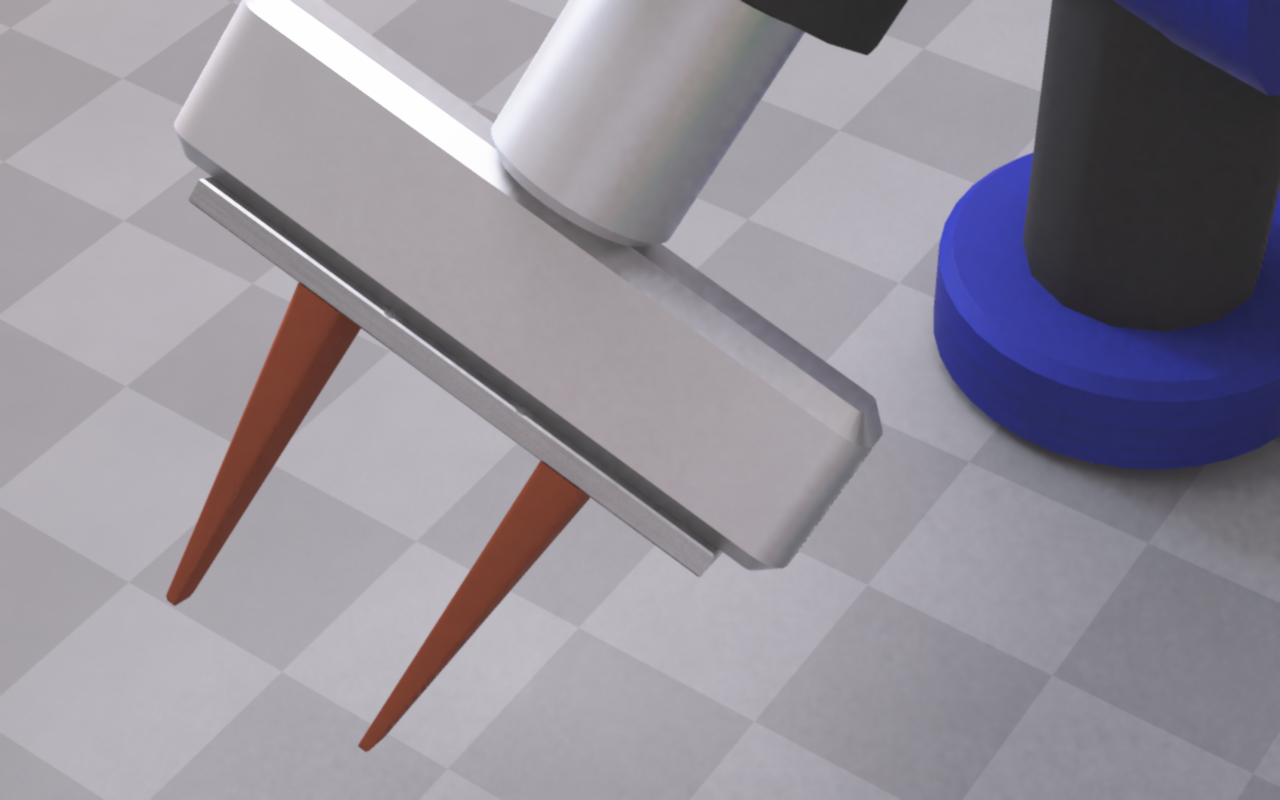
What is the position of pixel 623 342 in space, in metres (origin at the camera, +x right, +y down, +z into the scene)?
(-0.003, -0.011, 0.450)

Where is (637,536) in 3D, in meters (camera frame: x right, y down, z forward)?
(-0.001, 0.039, 0.642)

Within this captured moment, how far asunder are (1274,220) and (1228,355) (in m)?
0.064

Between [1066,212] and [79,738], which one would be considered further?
[1066,212]

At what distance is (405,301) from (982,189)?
0.283 meters

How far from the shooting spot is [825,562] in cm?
63.3

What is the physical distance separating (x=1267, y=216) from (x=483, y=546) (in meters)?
0.240

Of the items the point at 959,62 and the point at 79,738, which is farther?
the point at 959,62

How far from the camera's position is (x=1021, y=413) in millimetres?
656

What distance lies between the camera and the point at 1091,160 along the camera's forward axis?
61.7 cm

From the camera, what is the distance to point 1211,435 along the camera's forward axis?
64.3cm

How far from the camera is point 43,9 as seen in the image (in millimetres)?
840

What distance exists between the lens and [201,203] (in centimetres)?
47.1

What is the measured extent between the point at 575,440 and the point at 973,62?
0.387 metres

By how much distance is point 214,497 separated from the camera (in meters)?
0.490

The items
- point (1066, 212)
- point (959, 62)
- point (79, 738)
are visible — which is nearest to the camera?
point (79, 738)

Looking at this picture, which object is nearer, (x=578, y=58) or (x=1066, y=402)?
(x=578, y=58)

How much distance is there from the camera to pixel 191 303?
0.719 meters

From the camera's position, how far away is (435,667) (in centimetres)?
48.3

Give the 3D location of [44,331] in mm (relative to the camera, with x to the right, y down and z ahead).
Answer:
(-188, -22, 711)

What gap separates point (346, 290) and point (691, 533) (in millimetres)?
87

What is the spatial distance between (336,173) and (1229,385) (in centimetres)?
28.9

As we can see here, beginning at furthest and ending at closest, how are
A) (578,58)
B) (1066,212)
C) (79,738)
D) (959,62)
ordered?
(959,62) → (1066,212) → (79,738) → (578,58)
